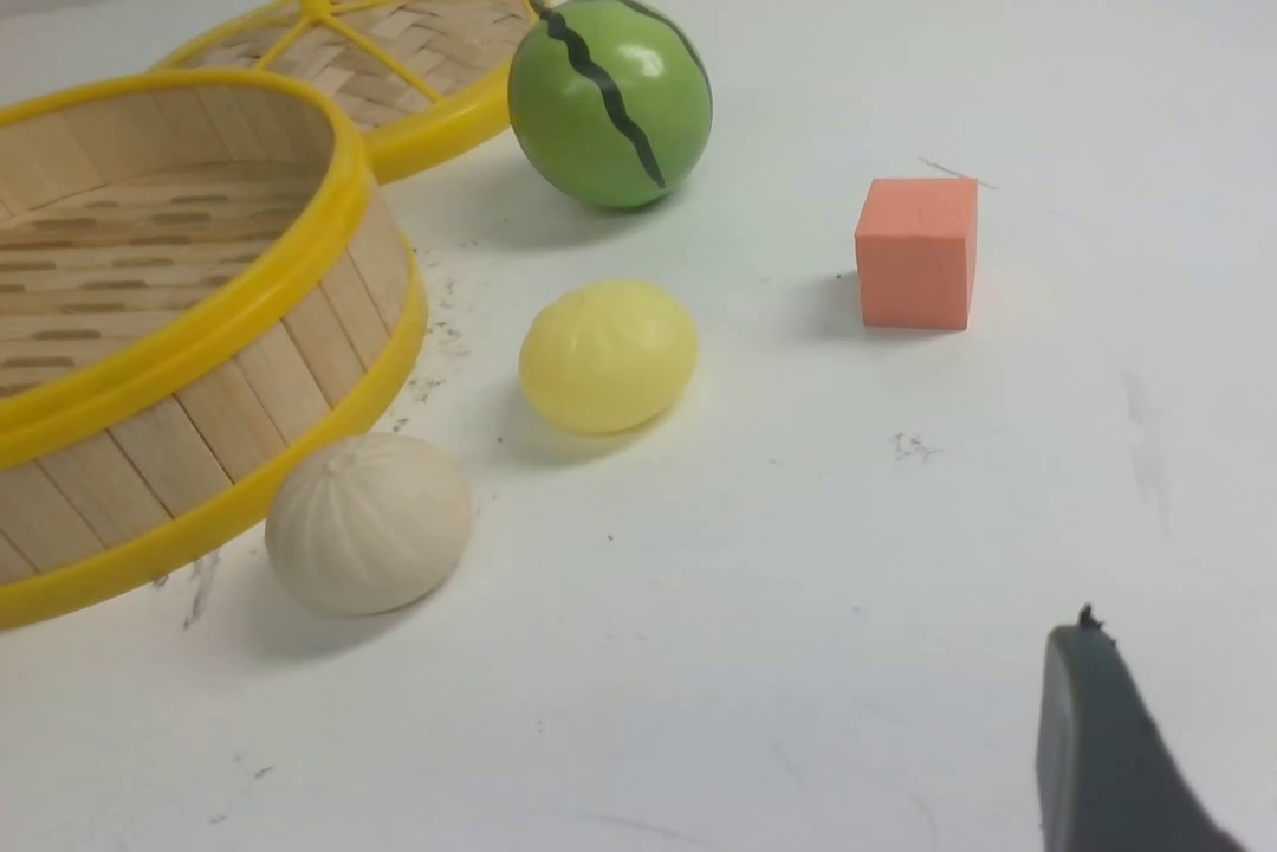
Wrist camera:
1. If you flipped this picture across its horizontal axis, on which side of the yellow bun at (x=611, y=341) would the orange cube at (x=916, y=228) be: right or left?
right
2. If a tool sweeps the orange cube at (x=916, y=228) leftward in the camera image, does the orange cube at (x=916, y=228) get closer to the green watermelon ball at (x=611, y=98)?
yes
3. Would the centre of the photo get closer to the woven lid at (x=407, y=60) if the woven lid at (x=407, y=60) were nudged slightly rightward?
yes
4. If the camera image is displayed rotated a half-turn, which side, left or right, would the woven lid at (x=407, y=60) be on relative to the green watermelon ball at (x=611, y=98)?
right
